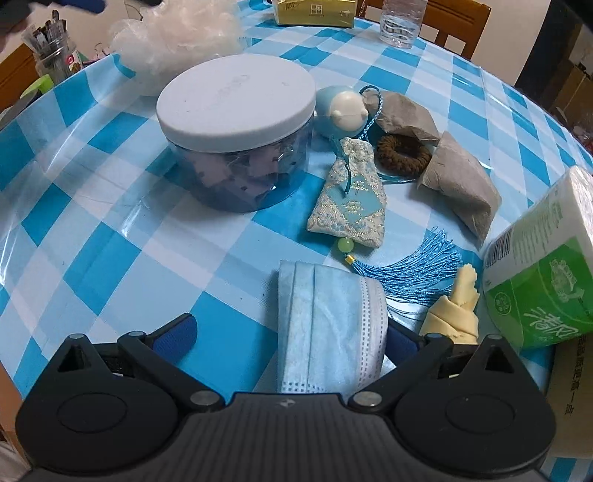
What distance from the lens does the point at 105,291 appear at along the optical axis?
0.155 metres

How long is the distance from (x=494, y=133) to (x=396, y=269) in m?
0.251

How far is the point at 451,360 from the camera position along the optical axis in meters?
0.083

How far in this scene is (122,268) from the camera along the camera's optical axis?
16.2 cm

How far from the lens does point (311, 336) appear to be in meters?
0.125

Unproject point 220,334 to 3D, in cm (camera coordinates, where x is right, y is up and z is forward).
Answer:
(-3.8, -4.5, 14.8)

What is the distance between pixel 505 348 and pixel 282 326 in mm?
101

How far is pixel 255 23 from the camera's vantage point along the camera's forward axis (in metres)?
0.351

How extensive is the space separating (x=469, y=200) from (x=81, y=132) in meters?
0.385

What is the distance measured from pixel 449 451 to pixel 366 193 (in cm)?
15.3

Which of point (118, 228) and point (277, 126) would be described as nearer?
point (277, 126)

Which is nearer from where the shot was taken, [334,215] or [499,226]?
[334,215]

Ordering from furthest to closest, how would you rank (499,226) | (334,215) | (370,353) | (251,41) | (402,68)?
(251,41)
(402,68)
(499,226)
(334,215)
(370,353)

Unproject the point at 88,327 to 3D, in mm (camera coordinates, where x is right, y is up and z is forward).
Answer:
(-133, -48, 144)

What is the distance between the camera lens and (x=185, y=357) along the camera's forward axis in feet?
0.464

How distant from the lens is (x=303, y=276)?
14.3 cm

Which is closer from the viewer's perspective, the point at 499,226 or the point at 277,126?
the point at 277,126

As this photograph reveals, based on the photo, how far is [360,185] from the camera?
169mm

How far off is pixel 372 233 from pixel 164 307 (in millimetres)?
133

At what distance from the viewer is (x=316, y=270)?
0.145m

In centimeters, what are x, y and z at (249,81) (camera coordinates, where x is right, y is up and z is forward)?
(-2.3, 10.3, 14.1)

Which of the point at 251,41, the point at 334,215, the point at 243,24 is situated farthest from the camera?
the point at 243,24

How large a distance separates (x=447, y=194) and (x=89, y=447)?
0.227 metres
